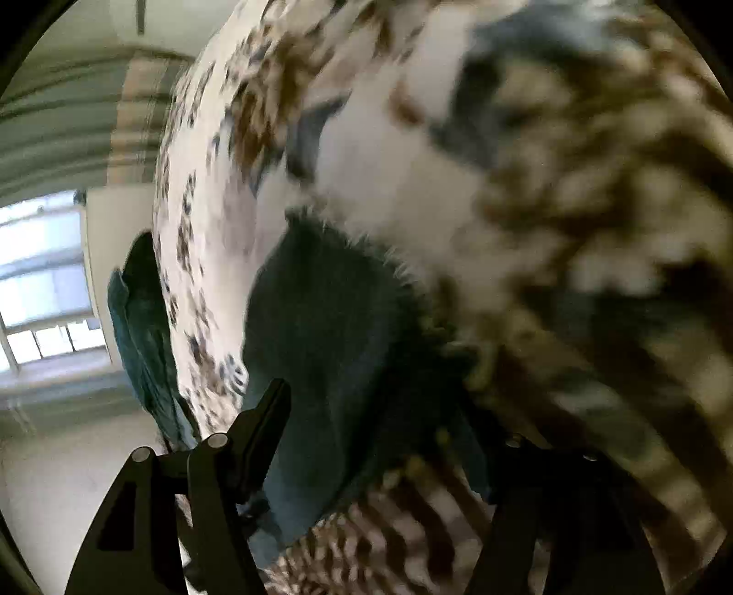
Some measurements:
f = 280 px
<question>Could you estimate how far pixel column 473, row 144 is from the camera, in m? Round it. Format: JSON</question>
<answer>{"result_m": 0.08}</answer>
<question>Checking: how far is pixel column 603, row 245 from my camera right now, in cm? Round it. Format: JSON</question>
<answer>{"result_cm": 6}</answer>
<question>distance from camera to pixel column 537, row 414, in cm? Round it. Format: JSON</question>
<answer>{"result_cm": 8}</answer>
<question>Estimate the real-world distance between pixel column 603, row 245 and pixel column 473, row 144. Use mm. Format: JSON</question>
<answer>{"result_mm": 56}</answer>
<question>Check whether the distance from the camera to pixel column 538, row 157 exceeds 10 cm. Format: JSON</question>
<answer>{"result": false}</answer>
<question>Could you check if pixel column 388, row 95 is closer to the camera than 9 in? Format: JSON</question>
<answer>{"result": true}</answer>
